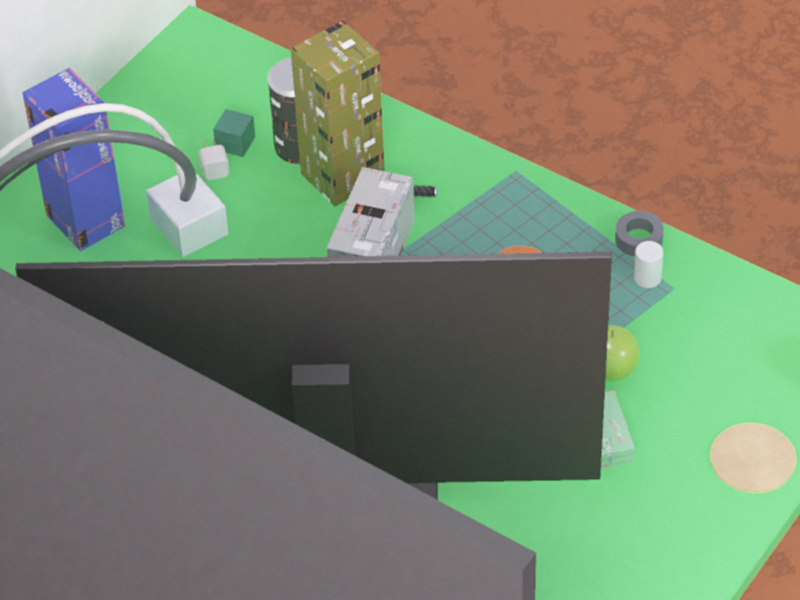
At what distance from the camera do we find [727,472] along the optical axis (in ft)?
8.975

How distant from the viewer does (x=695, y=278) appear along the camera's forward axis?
9.590 ft

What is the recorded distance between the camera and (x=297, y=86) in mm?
2929

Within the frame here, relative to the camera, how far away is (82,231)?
2.956 m

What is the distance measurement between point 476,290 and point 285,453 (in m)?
0.392

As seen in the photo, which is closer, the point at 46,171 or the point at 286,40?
the point at 46,171

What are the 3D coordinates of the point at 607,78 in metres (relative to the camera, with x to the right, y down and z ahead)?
(0.364, -0.388, 4.475)

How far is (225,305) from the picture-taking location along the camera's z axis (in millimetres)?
2425

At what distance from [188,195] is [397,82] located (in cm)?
159.5

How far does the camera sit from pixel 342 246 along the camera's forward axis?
2.867 meters

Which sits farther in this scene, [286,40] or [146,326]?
[286,40]

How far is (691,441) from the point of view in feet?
9.086

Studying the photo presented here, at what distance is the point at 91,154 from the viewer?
2.884 meters

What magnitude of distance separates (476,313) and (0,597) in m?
0.604

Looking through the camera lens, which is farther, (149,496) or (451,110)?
(451,110)

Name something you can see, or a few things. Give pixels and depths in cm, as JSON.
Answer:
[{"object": "charger", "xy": [213, 161], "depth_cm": 302.4}]

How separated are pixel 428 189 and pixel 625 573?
57.6cm

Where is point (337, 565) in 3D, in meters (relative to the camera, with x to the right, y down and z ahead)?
(-0.053, 0.224, 2.155)
